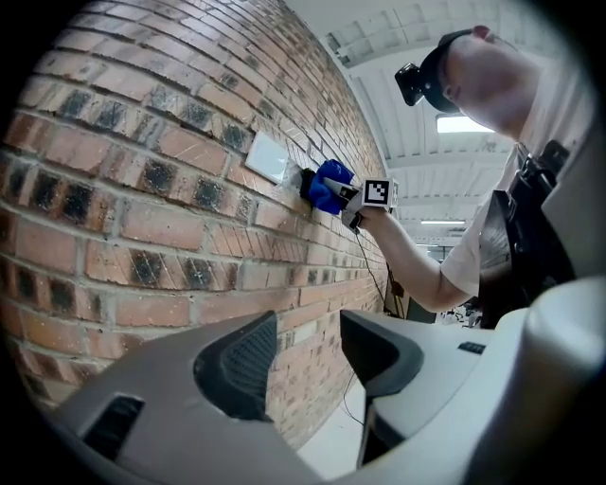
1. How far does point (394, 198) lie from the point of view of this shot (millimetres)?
287 mm.
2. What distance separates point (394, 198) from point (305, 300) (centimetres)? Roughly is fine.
35 cm.
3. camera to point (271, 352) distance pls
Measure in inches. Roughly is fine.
4 in.
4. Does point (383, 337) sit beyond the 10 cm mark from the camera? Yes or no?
No.
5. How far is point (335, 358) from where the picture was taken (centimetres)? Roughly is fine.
60 cm.
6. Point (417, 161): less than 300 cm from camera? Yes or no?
Yes.
